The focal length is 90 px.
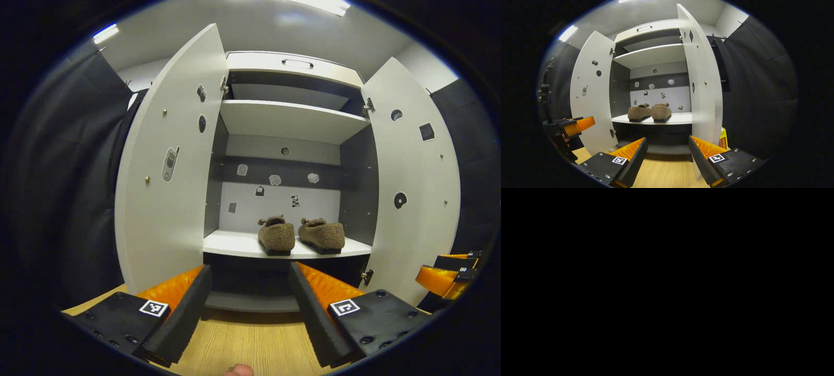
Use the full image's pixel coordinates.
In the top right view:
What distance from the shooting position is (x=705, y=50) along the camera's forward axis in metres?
0.118

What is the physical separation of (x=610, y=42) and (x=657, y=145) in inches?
30.52

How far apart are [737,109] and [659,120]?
72.9 cm

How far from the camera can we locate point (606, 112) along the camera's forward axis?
1.227 ft

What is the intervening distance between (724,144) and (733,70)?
73.4 centimetres

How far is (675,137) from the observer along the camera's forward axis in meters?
0.519

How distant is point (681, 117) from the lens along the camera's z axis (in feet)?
1.525

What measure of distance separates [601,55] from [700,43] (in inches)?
19.02

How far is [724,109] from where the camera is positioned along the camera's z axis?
64.2 cm

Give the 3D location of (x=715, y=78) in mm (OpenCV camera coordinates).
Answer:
(72, -27, 114)

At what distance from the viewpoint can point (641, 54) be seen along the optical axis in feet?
1.523

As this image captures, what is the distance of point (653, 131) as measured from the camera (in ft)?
2.087

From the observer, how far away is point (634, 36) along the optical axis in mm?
418

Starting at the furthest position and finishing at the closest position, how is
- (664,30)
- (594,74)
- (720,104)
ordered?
(664,30)
(594,74)
(720,104)

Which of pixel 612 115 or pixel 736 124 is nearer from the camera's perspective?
pixel 612 115

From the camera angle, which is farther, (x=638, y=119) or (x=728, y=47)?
(x=728, y=47)

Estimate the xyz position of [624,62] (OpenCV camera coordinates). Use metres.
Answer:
(-0.298, -0.250, 0.518)

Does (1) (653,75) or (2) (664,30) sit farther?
(1) (653,75)

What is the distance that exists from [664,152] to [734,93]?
0.777 meters

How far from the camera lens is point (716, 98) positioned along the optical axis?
0.113m

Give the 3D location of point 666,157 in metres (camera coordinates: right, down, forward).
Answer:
(-0.005, 0.453, 0.415)

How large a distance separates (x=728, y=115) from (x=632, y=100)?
867mm

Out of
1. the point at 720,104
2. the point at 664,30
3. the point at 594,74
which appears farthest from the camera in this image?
the point at 664,30
